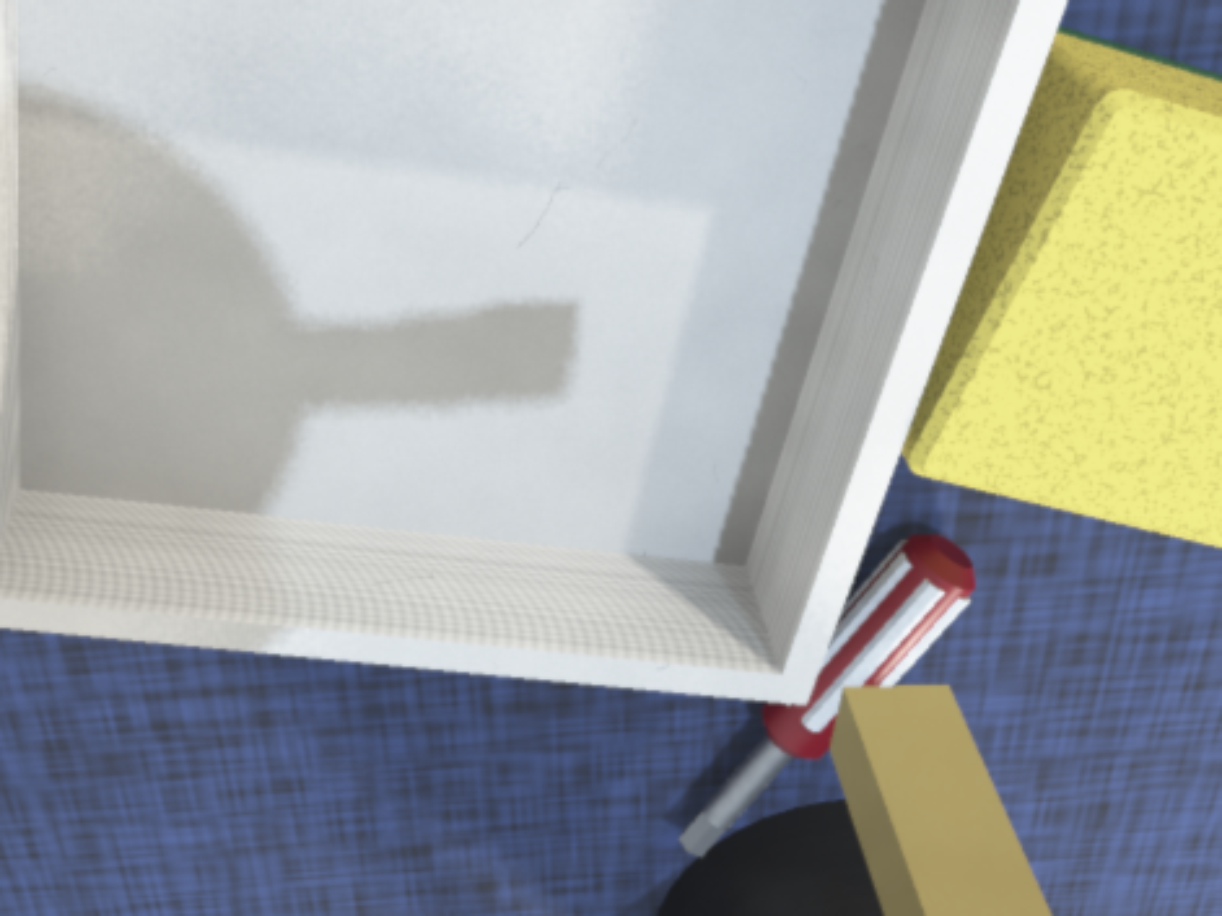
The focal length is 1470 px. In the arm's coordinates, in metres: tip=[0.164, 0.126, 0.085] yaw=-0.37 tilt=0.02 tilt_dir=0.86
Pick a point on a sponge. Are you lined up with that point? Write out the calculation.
Sponge: pixel (1122, 307)
Going straight down, the gripper lands at: (407, 296)
Gap right in the image ≈ 0.108 m
Gap up in the image ≈ 0.015 m
Image right, in the arm's axes = (cos(yaw), sin(yaw)) = (cos(-0.37), sin(-0.37)) = (0.932, -0.362)
Image up, in the arm's axes = (-sin(yaw), cos(yaw)) = (0.362, 0.932)
Move = gap right · image right + gap up · image up = 0.108 · (0.932, -0.362) + 0.015 · (0.362, 0.932) = (0.106, -0.025) m
Goal = tip + move = (0.164, 0.126) + (0.106, -0.025) = (0.270, 0.101) m
Distance to move = √(0.106² + (-0.025)²) = 0.109 m
Lined up (within 0.02 m)? 0.109 ≥ 0.02, so no
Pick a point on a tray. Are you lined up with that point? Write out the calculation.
Tray: pixel (447, 317)
Going straight down, the gripper lands at: (407, 296)
Gap right in the image ≈ 0.007 m
Gap up in the image ≈ -0.005 m
Image right, in the arm's axes = (cos(yaw), sin(yaw)) = (cos(-0.37), sin(-0.37)) = (0.932, -0.362)
Image up, in the arm's axes = (-sin(yaw), cos(yaw)) = (0.362, 0.932)
Move = gap right · image right + gap up · image up = 0.007 · (0.932, -0.362) + (-0.005) · (0.362, 0.932) = (0.005, -0.007) m
Goal = tip + move = (0.164, 0.126) + (0.005, -0.007) = (0.169, 0.119) m
Distance to move = √(0.005² + (-0.007)²) = 0.009 m
Lined up (within 0.02 m)? 0.009 < 0.02, so yes
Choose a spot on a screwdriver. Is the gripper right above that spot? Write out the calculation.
Screwdriver: pixel (854, 655)
Going straight down, the gripper lands at: (407, 296)
Gap right in the image ≈ 0.087 m
Gap up in the image ≈ -0.073 m
Image right, in the arm's axes = (cos(yaw), sin(yaw)) = (cos(-0.37), sin(-0.37)) = (0.932, -0.362)
Image up, in the arm's axes = (-sin(yaw), cos(yaw)) = (0.362, 0.932)
Move = gap right · image right + gap up · image up = 0.087 · (0.932, -0.362) + (-0.073) · (0.362, 0.932) = (0.055, -0.100) m
Goal = tip + move = (0.164, 0.126) + (0.055, -0.100) = (0.219, 0.026) m
Distance to move = √(0.055² + (-0.100)²) = 0.114 m
Lined up (within 0.02 m)? 0.114 ≥ 0.02, so no
